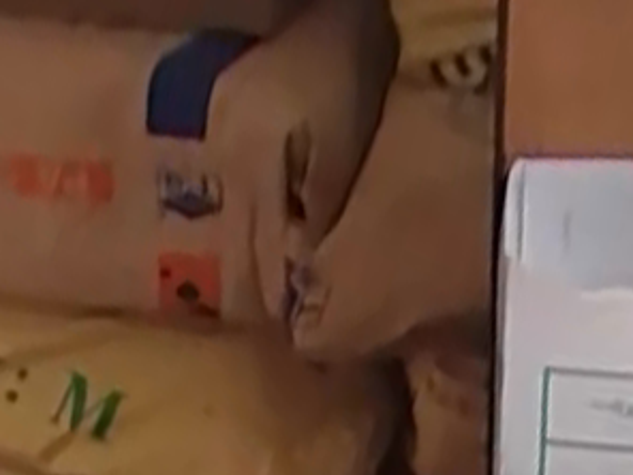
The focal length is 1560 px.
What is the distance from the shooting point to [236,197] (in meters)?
1.037

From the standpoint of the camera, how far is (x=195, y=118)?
102.0cm

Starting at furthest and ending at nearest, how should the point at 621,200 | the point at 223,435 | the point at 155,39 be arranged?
the point at 223,435 → the point at 155,39 → the point at 621,200

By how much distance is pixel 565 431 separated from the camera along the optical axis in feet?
1.697

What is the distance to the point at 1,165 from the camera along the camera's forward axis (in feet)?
3.417

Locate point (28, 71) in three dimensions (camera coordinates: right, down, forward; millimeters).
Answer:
(-190, -110, 1024)

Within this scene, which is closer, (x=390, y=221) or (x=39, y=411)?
(x=390, y=221)

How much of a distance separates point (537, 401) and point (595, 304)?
0.041 meters

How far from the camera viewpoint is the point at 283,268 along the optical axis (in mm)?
1027

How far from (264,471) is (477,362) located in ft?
0.597

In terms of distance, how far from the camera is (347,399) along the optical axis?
1060 millimetres

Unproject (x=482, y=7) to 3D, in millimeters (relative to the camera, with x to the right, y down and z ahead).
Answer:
(98, -136, 932)

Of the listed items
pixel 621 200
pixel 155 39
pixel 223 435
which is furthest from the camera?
pixel 223 435

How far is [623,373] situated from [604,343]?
0.012 m

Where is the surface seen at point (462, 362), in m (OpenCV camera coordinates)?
(0.098, 0.084, 1.045)

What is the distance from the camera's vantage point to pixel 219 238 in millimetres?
1056

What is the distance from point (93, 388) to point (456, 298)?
30.8 centimetres

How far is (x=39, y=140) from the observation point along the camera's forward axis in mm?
1025

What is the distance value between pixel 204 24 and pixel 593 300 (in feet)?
1.960

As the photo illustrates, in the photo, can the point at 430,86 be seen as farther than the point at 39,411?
No

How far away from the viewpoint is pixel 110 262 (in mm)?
1098

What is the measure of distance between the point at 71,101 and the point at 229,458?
11.10 inches

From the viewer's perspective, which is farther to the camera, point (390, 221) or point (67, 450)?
point (67, 450)
